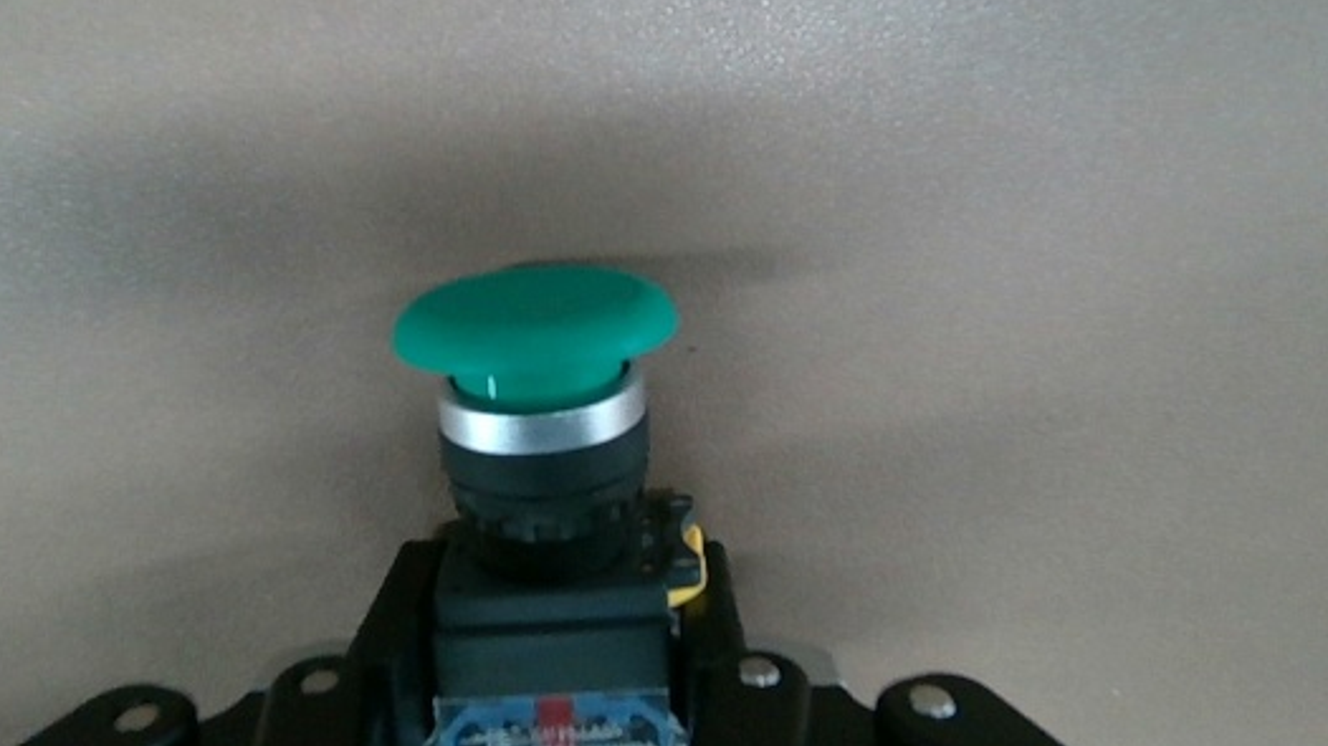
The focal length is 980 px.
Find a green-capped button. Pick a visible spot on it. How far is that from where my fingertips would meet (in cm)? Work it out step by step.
Where the fingertips would meet: at (561, 592), depth ~ 16.4 cm
Green-capped button: at (532, 340), depth ~ 13.7 cm
Forward = object depth - fingertip depth = 13.7 - 16.4 = -2.7 cm
Right of the fingertips ~ -0.2 cm
Down from the fingertips ~ -4.5 cm
Distance = sqrt(forward**2 + right**2 + down**2) = sqrt((-2.7)**2 + (-0.2)**2 + (-4.5)**2) = 5.3 cm
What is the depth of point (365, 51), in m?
0.150
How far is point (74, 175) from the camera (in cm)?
15.3
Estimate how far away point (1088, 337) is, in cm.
15.6
